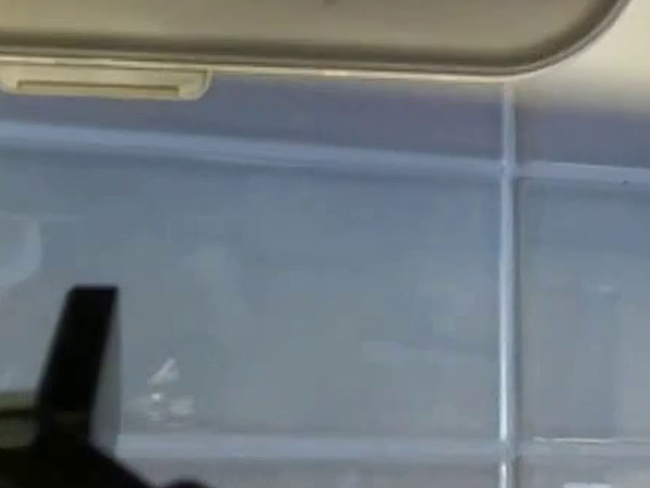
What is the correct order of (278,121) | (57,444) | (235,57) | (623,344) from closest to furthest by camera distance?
(57,444) < (235,57) < (278,121) < (623,344)

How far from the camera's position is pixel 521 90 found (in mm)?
418

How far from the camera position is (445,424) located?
40.0 centimetres

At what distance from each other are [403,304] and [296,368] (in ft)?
0.151

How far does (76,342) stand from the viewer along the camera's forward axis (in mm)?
135

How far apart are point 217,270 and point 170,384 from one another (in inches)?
1.67

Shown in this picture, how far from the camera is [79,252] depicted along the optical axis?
360mm

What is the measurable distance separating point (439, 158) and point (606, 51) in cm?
8.2

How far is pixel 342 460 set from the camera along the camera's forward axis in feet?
1.268

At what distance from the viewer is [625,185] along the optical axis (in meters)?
0.428

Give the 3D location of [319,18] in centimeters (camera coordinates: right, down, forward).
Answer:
(-0.2, -4.9, 23.5)

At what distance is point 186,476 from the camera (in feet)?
1.210

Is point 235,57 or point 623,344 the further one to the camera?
point 623,344

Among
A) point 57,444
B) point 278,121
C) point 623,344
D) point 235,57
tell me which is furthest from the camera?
point 623,344

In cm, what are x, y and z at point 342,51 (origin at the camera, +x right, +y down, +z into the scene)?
(0.3, -4.2, 23.8)

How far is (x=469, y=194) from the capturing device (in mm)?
408

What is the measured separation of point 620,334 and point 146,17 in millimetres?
258

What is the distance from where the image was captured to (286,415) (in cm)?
38.1

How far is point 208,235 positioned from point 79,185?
0.157 ft

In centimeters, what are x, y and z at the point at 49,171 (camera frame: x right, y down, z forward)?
(-9.3, -2.4, 35.8)

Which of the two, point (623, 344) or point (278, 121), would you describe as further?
point (623, 344)

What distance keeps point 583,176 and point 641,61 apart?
0.052 m
